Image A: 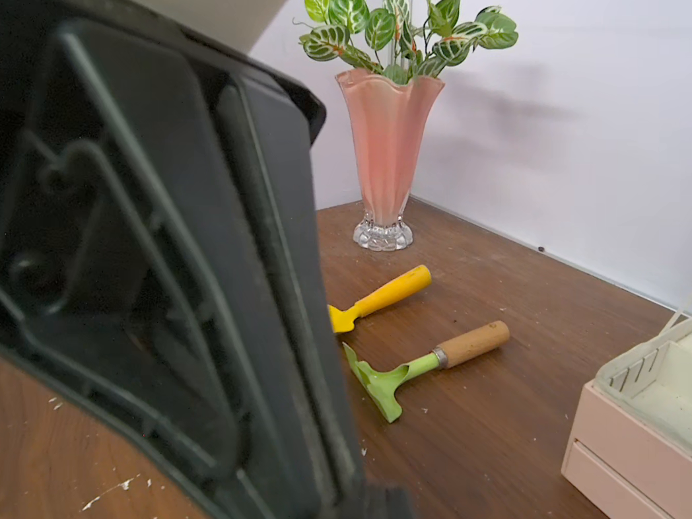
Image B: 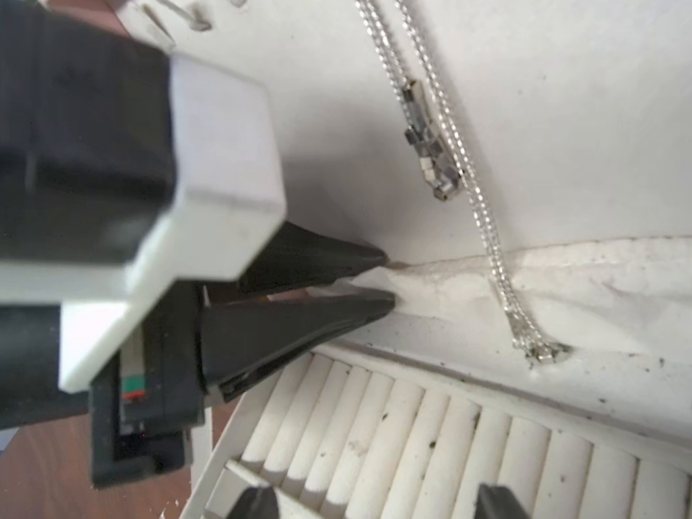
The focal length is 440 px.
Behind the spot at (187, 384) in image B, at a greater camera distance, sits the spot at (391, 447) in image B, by 6.7 cm.
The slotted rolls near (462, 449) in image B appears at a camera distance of 19.6 cm.
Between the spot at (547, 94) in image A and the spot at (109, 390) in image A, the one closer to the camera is the spot at (109, 390) in image A.
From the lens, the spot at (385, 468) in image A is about 33.8 cm away.
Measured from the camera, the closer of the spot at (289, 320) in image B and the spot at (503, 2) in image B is the spot at (503, 2) in image B.
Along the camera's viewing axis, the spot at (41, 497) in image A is 32.2 cm out.
